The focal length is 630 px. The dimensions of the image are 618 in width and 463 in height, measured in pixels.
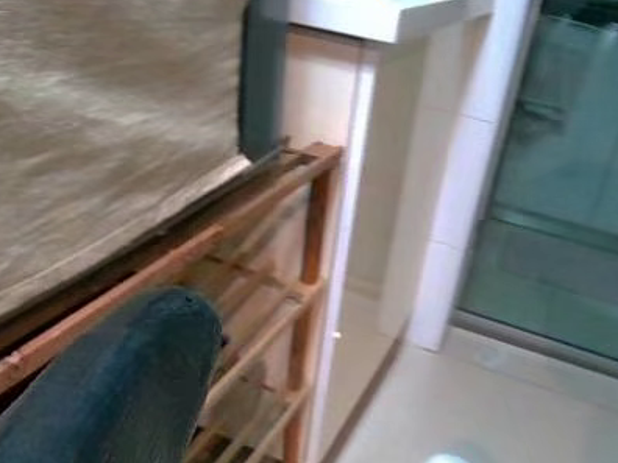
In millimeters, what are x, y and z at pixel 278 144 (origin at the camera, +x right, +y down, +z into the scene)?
(-29, -85, 635)

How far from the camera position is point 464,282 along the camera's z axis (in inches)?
53.37

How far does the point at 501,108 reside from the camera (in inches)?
42.48

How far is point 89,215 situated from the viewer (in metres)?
0.40

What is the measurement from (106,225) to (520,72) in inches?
37.28

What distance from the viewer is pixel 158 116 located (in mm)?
429

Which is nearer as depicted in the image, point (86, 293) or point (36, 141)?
point (36, 141)

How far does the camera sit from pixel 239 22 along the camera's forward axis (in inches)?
19.27

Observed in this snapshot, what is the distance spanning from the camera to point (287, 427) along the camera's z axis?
0.90 metres

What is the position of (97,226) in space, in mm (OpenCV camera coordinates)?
(-129, -2, 402)

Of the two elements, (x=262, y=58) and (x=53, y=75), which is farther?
(x=262, y=58)

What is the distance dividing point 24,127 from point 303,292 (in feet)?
1.60

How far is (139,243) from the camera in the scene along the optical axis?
45.4cm

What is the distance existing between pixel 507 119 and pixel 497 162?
93 millimetres

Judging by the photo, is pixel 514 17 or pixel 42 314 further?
pixel 514 17

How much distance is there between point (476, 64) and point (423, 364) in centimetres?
59.0

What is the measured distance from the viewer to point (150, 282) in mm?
450
